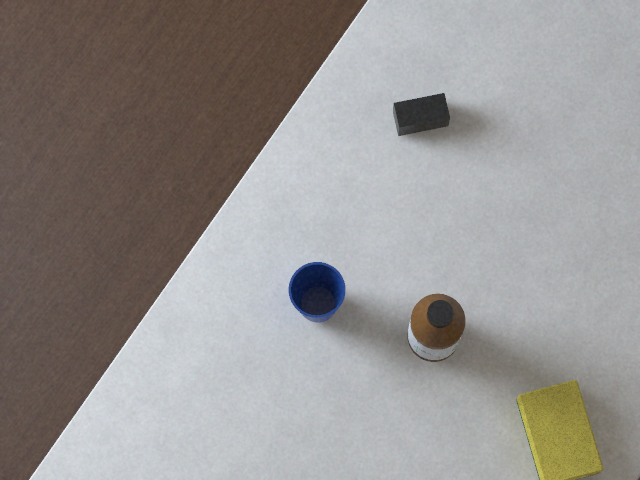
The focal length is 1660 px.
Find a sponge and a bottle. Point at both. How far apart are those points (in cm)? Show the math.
Sponge: at (559, 432), depth ≈ 196.1 cm
Bottle: at (436, 327), depth ≈ 188.5 cm
Offset across the image ≈ 19.7 cm
Depth offset = 196.1 - 188.5 = 7.6 cm
Total distance = √(offset across the image² + depth offset²) = √(19.7² + 7.6²) = 21.1 cm
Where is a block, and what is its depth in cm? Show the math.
Location: (421, 114)
Edges: (394, 119), (447, 109)
Size in the image = √((447 - 394)² + (119 - 109)²) = 54 px
Actual size ≈ 6.7 cm
Depth = focal length · actual size / size in the image = 1660 · 6.7 / 54 = 206.0 cm
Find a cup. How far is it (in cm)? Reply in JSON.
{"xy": [317, 291], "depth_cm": 203.3}
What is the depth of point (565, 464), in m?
1.952
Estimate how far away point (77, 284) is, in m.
2.709
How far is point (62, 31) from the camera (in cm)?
281.1
